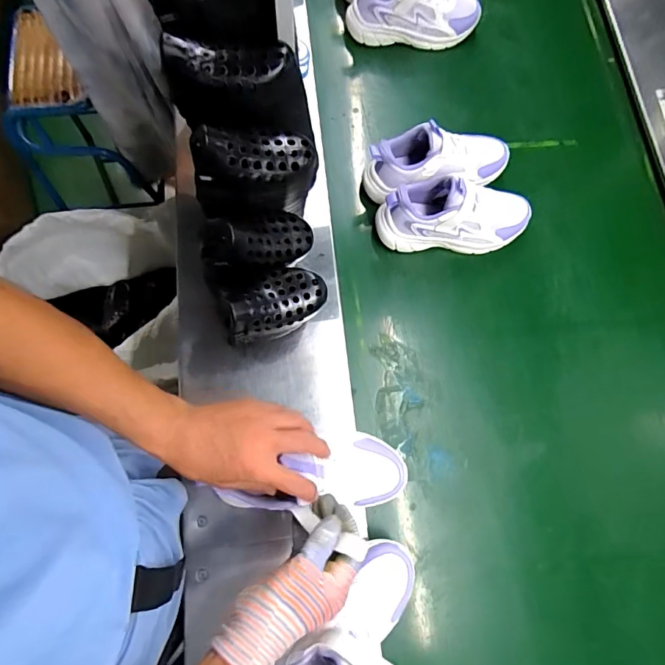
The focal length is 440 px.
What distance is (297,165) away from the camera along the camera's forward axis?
50.4cm

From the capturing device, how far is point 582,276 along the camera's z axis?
0.705 m

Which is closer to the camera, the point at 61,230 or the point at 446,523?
the point at 446,523

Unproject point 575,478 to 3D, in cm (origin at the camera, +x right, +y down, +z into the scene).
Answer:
(34.5, 20.7, 62.0)

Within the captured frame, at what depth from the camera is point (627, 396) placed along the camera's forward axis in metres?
0.650

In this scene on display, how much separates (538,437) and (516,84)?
631 mm

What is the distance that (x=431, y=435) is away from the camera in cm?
63.5

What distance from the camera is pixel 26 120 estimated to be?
1017mm

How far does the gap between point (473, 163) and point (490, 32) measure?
1.082 feet

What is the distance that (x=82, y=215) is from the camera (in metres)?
1.063

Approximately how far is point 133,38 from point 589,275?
0.904 meters

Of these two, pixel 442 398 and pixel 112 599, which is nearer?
pixel 112 599

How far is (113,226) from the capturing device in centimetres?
107.7

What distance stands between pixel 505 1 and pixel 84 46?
808 mm

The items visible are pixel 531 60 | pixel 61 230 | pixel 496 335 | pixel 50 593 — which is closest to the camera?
pixel 50 593

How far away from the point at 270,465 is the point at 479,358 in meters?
0.392

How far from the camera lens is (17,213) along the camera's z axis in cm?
126.0

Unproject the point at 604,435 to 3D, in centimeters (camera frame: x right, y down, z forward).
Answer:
(39.8, 15.0, 63.8)

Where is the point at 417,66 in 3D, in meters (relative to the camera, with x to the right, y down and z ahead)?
(0.160, -0.501, 0.822)

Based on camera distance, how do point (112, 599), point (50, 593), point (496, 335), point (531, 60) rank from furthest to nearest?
1. point (531, 60)
2. point (496, 335)
3. point (112, 599)
4. point (50, 593)

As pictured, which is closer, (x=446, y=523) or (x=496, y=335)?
(x=446, y=523)

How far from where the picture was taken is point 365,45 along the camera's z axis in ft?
2.676

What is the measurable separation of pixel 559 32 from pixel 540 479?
0.819m
